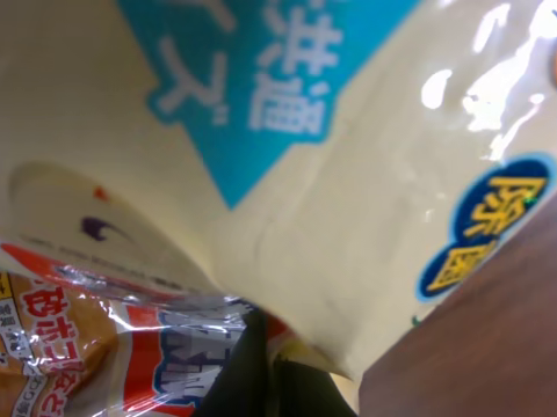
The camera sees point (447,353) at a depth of 12.1 centimeters.
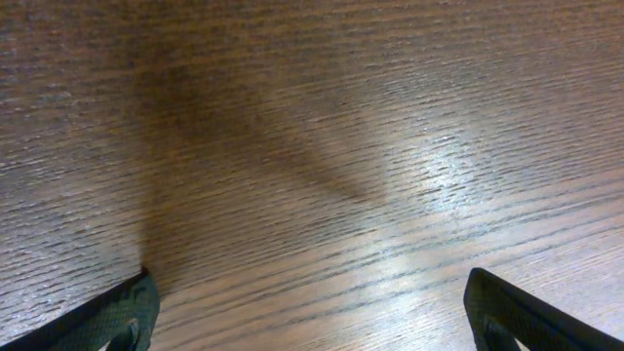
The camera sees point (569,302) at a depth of 17.5 centimeters.
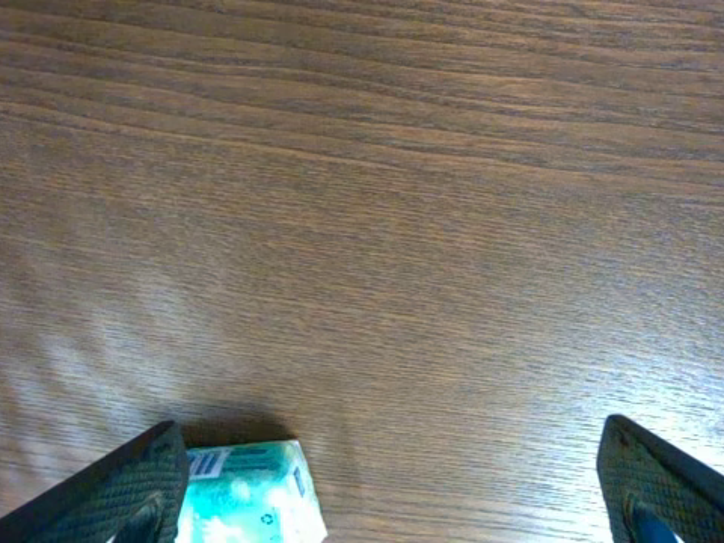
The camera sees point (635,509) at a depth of 8.0 centimeters.
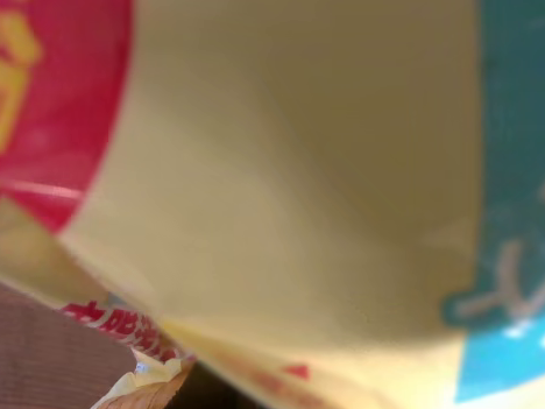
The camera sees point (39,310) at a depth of 20.8 centimeters.
